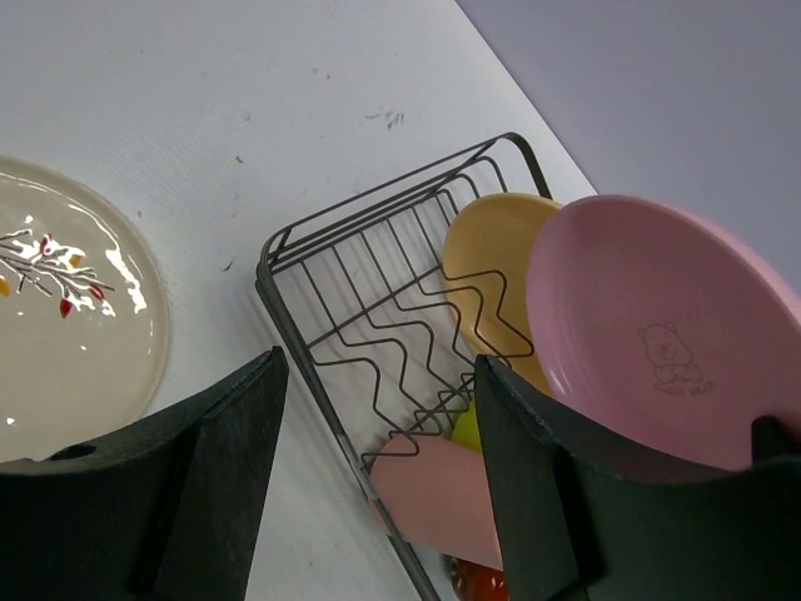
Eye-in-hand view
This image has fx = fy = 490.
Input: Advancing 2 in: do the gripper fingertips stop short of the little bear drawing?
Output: yes
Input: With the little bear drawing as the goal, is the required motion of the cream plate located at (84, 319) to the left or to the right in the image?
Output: right
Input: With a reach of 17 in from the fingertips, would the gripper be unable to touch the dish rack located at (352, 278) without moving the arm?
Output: no
